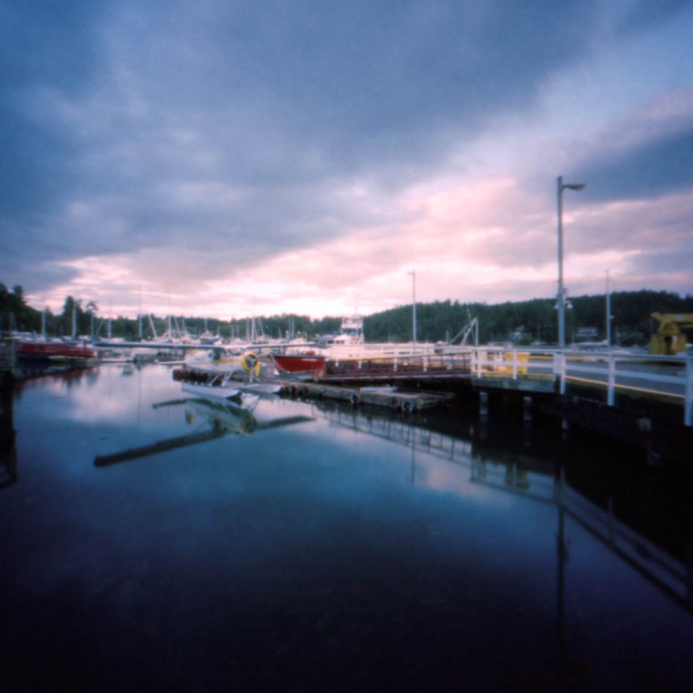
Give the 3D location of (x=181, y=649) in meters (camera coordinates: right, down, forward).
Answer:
(-1.77, 3.26, 4.63)

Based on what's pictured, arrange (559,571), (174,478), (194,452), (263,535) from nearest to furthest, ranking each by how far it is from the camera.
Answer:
(559,571)
(263,535)
(174,478)
(194,452)

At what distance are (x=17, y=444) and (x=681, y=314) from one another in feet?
93.4

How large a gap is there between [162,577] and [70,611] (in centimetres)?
113

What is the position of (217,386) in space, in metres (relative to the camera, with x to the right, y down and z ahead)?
(-6.74, 2.09, 22.02)

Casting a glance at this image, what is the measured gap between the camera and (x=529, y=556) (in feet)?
21.7

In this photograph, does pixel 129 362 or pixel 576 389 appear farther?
pixel 129 362

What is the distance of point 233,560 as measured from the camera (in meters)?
6.57

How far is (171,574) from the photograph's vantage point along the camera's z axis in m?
6.22

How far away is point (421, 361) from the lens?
25795 mm

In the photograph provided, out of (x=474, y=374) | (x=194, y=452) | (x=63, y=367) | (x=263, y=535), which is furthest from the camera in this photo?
(x=63, y=367)

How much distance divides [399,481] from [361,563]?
12.5ft

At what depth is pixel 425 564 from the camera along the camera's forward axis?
639cm

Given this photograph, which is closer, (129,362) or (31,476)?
(31,476)

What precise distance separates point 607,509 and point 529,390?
7398mm

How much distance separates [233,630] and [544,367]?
18.0 m

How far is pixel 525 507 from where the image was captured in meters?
8.55

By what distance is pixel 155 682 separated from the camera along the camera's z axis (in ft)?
13.7

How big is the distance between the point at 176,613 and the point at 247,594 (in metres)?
0.87

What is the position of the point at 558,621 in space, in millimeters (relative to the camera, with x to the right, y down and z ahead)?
(2527, 3264, 5120)

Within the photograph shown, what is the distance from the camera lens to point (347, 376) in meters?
24.4

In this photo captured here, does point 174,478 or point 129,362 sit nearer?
point 174,478

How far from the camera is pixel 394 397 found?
63.2 feet
